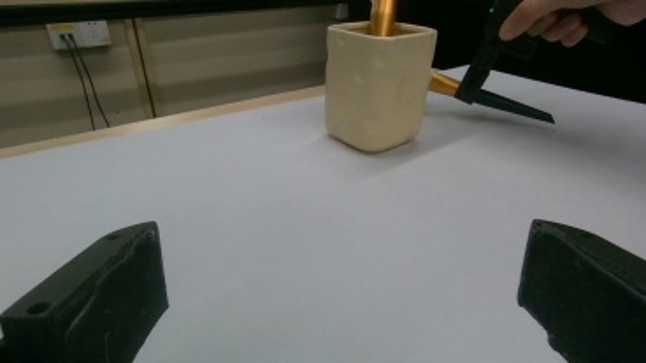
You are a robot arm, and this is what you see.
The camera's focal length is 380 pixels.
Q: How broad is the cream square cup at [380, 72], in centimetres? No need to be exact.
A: ~10 centimetres
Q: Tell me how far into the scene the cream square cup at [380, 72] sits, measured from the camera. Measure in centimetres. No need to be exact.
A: ~33 centimetres
